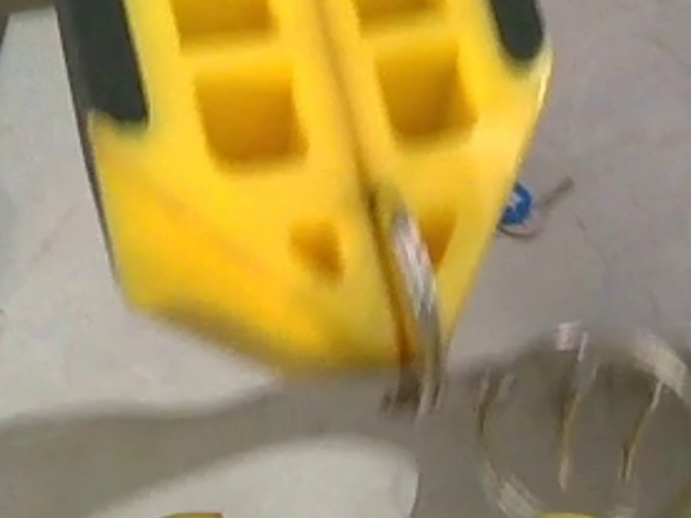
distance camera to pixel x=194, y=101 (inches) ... 3.8
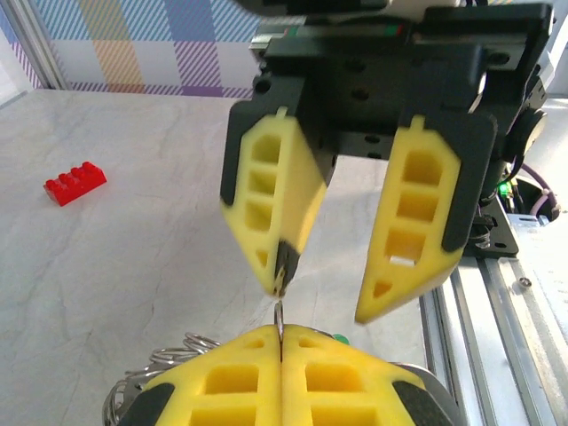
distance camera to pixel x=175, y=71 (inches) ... 28.1
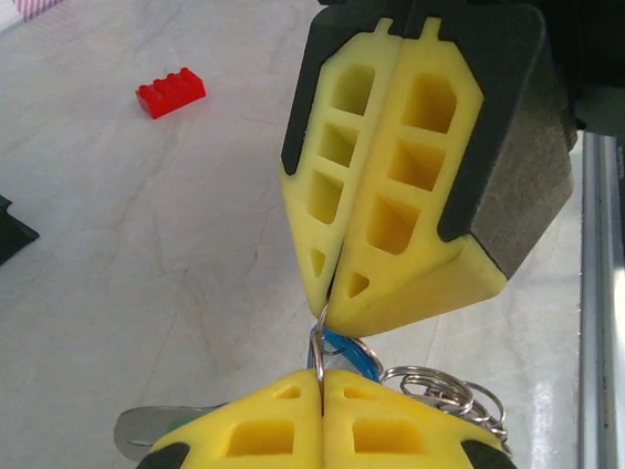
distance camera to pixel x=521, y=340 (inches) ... 11.4
